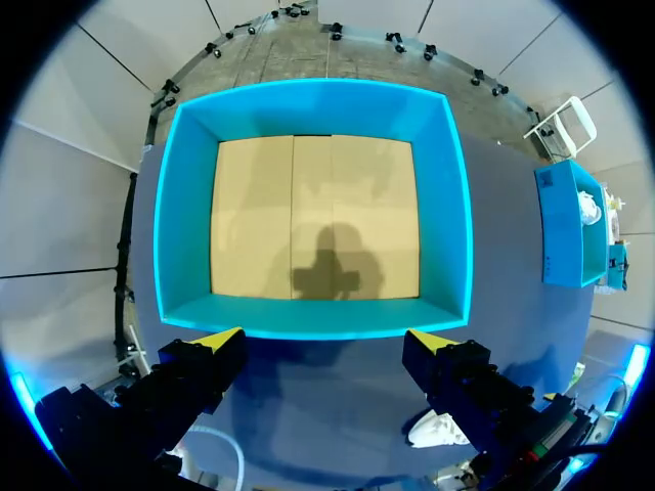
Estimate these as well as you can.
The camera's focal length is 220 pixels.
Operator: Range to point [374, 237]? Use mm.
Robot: 338 mm.
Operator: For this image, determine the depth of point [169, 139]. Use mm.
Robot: 205 mm.
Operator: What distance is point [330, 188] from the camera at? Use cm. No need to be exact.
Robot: 34 cm.
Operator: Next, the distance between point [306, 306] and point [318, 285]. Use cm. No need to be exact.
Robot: 5 cm.
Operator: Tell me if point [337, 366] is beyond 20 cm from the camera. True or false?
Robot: True.
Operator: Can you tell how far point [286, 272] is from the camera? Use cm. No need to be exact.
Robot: 34 cm.
